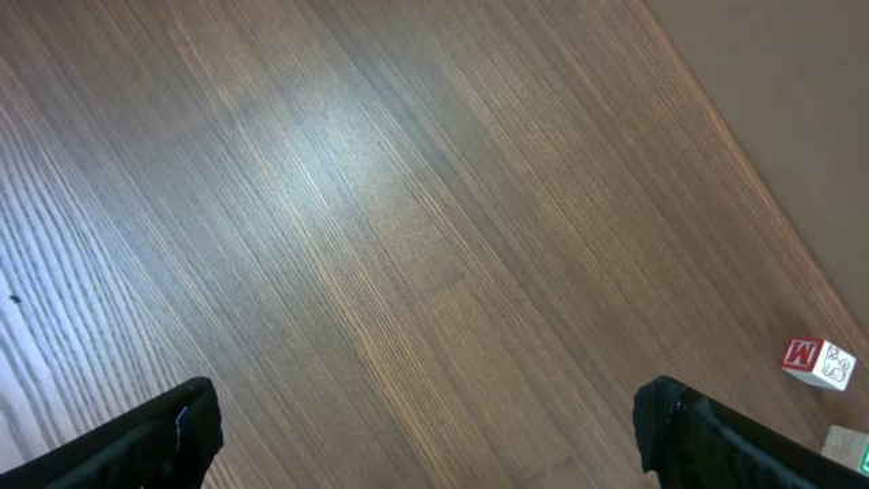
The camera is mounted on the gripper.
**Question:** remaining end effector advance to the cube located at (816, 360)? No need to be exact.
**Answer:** 203mm.

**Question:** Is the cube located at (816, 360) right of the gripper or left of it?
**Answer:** Right.

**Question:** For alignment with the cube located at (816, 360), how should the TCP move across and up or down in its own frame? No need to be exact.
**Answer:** Right 306mm and down 164mm.

